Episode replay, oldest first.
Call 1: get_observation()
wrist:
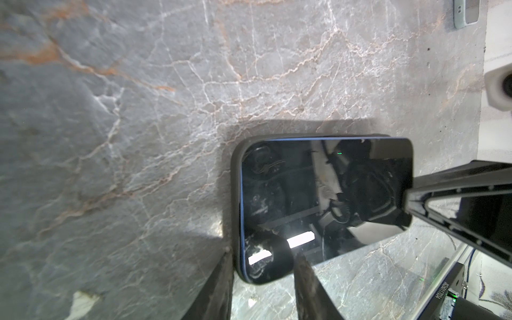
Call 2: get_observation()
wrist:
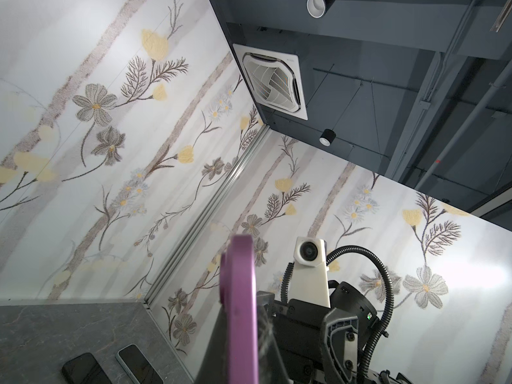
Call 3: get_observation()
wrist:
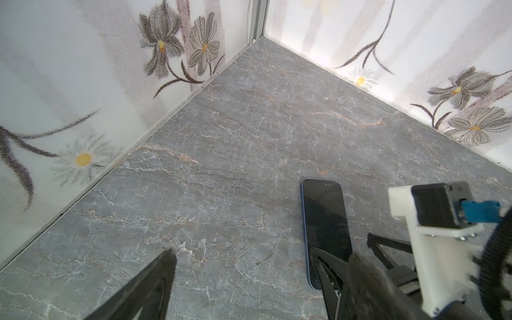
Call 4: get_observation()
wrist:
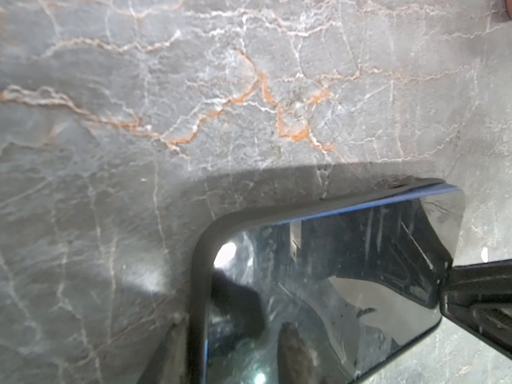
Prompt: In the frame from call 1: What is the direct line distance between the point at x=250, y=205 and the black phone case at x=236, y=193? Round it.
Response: 1 cm

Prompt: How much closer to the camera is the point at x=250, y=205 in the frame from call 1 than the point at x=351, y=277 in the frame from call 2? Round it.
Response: 68 cm

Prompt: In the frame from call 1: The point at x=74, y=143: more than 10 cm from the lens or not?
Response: no

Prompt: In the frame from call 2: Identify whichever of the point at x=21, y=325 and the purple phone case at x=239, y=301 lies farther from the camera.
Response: the point at x=21, y=325

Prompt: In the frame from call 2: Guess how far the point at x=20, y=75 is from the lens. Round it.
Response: 40 cm

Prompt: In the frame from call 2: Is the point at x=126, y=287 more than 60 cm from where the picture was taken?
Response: yes

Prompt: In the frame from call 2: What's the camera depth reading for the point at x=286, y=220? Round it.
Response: 91 cm

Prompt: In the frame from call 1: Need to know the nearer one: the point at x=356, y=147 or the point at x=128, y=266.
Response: the point at x=128, y=266

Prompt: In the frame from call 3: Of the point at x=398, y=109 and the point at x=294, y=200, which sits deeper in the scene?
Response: the point at x=398, y=109

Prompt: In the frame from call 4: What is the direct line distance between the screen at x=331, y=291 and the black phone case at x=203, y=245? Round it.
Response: 5 cm

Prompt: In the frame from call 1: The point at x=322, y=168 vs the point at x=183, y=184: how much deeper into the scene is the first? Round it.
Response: 2 cm

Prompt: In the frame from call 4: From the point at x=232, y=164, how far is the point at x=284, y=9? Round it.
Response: 5 cm

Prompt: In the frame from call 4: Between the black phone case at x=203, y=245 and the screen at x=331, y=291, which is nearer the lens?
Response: the black phone case

